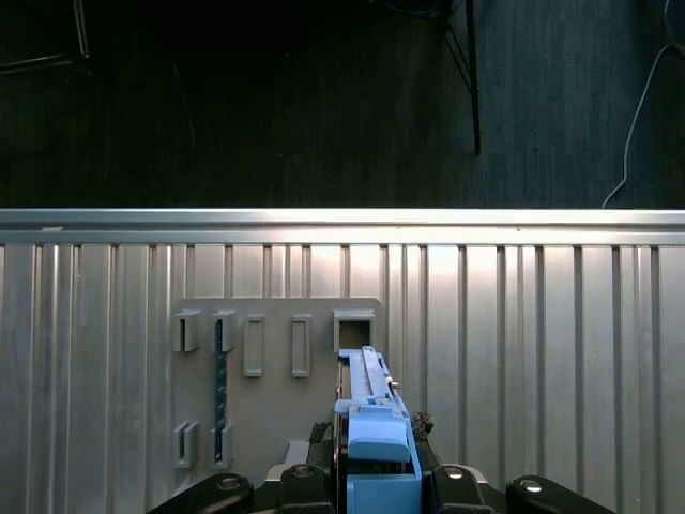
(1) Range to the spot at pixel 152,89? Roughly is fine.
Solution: 1.26 metres
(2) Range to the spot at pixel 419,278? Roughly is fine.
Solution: 0.43 metres
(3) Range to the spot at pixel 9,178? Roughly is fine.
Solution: 1.25 metres
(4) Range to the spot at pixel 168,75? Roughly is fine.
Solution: 1.27 metres
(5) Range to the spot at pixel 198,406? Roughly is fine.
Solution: 0.42 metres
